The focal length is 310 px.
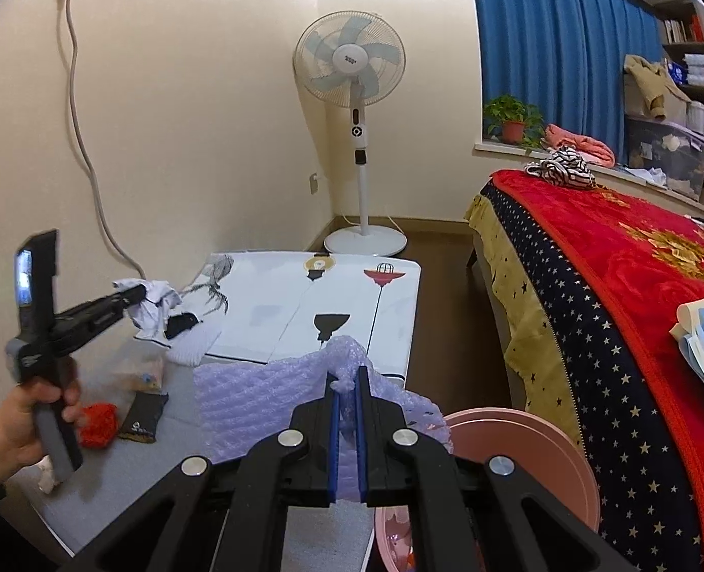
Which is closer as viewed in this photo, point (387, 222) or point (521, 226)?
point (521, 226)

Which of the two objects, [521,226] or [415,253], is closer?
[521,226]

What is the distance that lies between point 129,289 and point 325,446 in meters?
0.31

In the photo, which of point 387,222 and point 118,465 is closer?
point 118,465

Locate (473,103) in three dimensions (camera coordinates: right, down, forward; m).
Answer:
(0.588, -0.889, 1.241)

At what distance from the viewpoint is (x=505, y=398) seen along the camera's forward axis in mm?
741

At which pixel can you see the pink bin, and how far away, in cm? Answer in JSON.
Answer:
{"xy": [549, 457], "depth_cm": 27.8}

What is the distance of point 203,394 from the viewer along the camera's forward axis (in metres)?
0.13

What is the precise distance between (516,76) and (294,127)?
160.8 centimetres

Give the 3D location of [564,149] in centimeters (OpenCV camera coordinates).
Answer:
(64.8, -42.8, 72.4)

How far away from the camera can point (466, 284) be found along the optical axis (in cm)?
121.7

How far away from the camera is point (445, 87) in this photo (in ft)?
4.03

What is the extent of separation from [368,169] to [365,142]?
26.1 cm

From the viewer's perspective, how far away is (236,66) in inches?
26.43

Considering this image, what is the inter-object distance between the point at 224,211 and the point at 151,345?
16.52 inches

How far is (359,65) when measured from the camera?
38.15 inches

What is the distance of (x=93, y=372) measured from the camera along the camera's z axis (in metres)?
0.37

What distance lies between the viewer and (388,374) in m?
0.38
